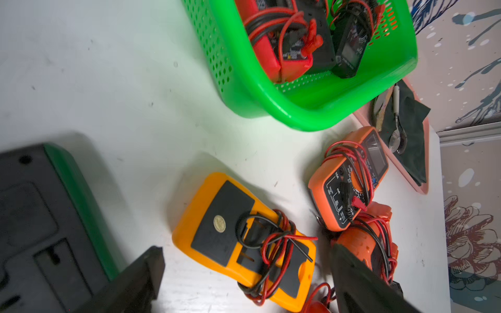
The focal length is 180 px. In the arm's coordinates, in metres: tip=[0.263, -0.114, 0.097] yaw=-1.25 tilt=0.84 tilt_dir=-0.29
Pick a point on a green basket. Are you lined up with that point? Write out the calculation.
Green basket: pixel (291, 104)
Going straight down, the gripper lands at: (212, 232)
Offset right in the picture: about 0.027 m
Offset up in the picture: about 0.082 m
Picture right, in the arm's axes = (cos(yaw), sin(yaw)) = (cos(-1.25), sin(-1.25)) = (0.315, -0.949)
Picture up, in the arm's axes = (-sin(yaw), cos(yaw)) = (0.949, 0.315)
Move = offset right * picture right + offset up * picture up = 0.027 * (0.315, -0.949) + 0.082 * (0.949, 0.315) = (0.086, 0.000) m
Goal = tip + move = (0.263, -0.114) + (0.086, 0.000) = (0.349, -0.114) m
Length of the move = sqrt(0.086^2 + 0.000^2) = 0.086 m
Lined up (within 0.02 m)? 0.086 >= 0.02, so no
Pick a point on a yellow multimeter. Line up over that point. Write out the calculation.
Yellow multimeter: pixel (223, 203)
Going straight down, the gripper lands at: (212, 232)
Offset right in the picture: about 0.009 m
Offset up in the picture: about 0.020 m
Picture right, in the arm's axes = (cos(yaw), sin(yaw)) = (cos(-1.25), sin(-1.25)) = (0.315, -0.949)
Picture up, in the arm's axes = (-sin(yaw), cos(yaw)) = (0.949, 0.315)
Move = offset right * picture right + offset up * picture up = 0.009 * (0.315, -0.949) + 0.020 * (0.949, 0.315) = (0.022, -0.002) m
Goal = tip + move = (0.263, -0.114) + (0.022, -0.002) = (0.285, -0.116) m
Length of the move = sqrt(0.022^2 + (-0.002)^2) = 0.022 m
Lined up already (within 0.02 m)? 0.022 >= 0.02, so no
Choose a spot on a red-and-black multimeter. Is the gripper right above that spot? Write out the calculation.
Red-and-black multimeter: pixel (343, 184)
Going straight down, the gripper lands at: (212, 232)
Offset right in the picture: about 0.171 m
Offset up in the picture: about 0.036 m
Picture right, in the arm's axes = (cos(yaw), sin(yaw)) = (cos(-1.25), sin(-1.25)) = (0.315, -0.949)
Picture up, in the arm's axes = (-sin(yaw), cos(yaw)) = (0.949, 0.315)
Move = offset right * picture right + offset up * picture up = 0.171 * (0.315, -0.949) + 0.036 * (0.949, 0.315) = (0.088, -0.151) m
Goal = tip + move = (0.263, -0.114) + (0.088, -0.151) = (0.351, -0.265) m
Length of the move = sqrt(0.088^2 + (-0.151)^2) = 0.175 m
Lined up (within 0.02 m)? 0.175 >= 0.02, so no
